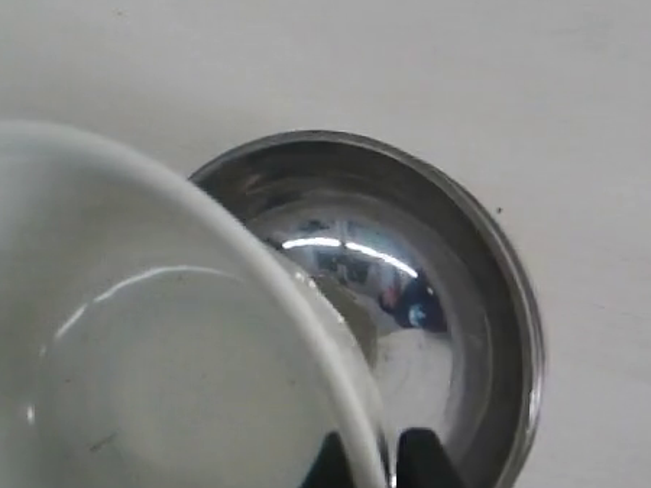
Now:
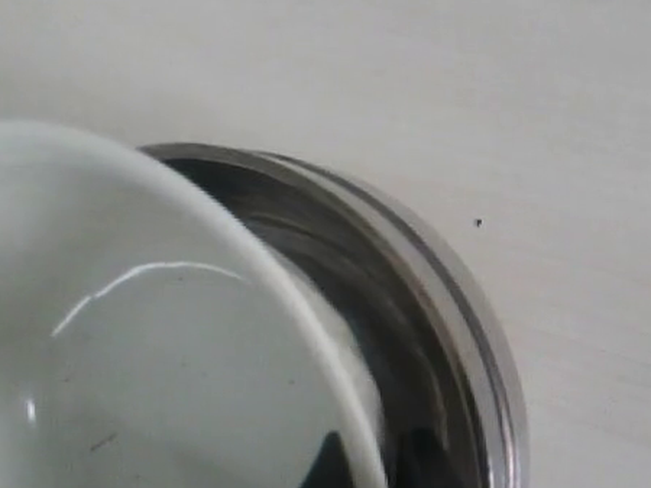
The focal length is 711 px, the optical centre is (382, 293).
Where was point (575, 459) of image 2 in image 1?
[583, 391]
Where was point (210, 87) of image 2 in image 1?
[300, 107]
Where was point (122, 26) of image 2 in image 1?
[228, 59]
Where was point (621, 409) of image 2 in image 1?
[619, 352]
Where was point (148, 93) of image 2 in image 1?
[248, 111]
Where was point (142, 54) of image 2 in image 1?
[244, 81]
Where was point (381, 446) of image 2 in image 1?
on the gripper
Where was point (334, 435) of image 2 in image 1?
on the gripper
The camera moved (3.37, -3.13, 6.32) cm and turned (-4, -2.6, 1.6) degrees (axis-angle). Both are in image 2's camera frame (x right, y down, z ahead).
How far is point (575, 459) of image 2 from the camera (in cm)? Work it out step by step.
Match in image 1: (583, 391)
Lens distortion: small
With the camera's turn undone = (583, 391) rotated by (4, 2.6, -1.6) degrees = (619, 336)
Parallax in y = 336 − 459 = -123 px
Pixels from centre = 336 − 293 = 43 px
Depth = (focal length × move down − pixels from centre × move ahead) ÷ parallax = (711 × (-3.13) − 43 × 6.32) ÷ (-123) = (-2225.43 − 271.76) ÷ (-123) = -2497.19 ÷ (-123) = 20.3 cm
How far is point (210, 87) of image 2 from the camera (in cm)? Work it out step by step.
Match in image 1: (300, 107)
Lens distortion: small
With the camera's turn undone = (300, 107) rotated by (4, 2.6, -1.6) degrees = (325, 56)
Parallax in x = 325 − 210 = 115 px
Pixels from centre = 325 − 382 = -57 px
Depth = (focal length × move right − pixels from centre × move ahead) ÷ parallax = (711 × 3.37 − (-57) × 6.32) ÷ 115 = (2396.07 − (-360.24)) ÷ 115 = 2756.31 ÷ 115 = 24.0 cm
